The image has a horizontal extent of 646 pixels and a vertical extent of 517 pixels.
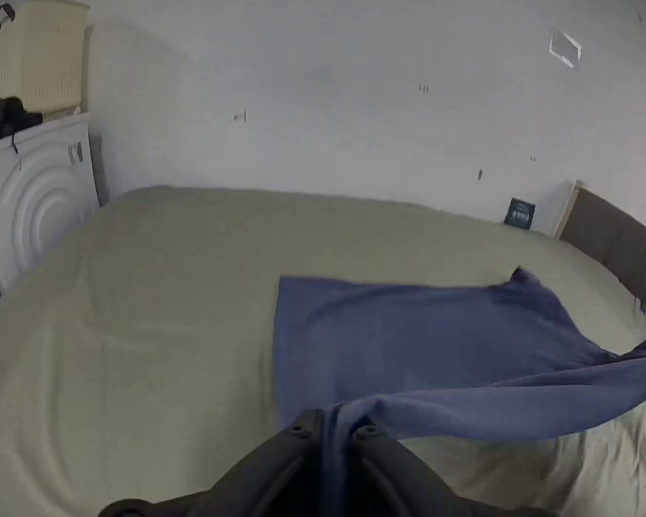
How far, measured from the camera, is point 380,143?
981mm

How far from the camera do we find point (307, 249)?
59.4 cm

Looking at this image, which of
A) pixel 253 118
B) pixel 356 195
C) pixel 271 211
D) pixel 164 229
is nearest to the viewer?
pixel 164 229

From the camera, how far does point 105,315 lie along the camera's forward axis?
1.130 ft

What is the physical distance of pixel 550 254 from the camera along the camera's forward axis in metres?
0.841

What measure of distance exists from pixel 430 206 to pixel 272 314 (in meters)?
0.939

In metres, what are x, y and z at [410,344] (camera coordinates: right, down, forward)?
(0.125, 0.121, 0.366)

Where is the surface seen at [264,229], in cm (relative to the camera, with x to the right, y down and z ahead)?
(-14.4, -7.4, 66.9)

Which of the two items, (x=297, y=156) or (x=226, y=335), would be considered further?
(x=297, y=156)

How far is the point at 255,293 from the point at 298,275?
91 millimetres

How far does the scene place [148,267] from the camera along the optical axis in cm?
47.0

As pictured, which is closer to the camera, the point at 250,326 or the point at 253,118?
the point at 250,326

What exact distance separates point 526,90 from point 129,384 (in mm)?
1518

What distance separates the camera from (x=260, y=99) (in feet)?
2.903

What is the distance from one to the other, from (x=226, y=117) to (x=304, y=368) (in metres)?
0.944

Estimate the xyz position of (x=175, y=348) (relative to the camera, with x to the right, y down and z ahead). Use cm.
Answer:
(-19.6, 11.2, 31.8)

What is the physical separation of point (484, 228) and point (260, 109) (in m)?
0.938

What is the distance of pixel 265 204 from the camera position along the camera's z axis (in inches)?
33.16

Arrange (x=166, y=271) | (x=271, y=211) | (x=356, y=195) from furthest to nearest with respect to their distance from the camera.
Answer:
(x=356, y=195)
(x=271, y=211)
(x=166, y=271)

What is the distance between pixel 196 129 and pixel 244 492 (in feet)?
3.692

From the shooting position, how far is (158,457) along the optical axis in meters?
0.192

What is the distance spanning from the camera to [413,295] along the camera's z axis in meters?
0.464

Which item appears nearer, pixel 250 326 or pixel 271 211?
pixel 250 326
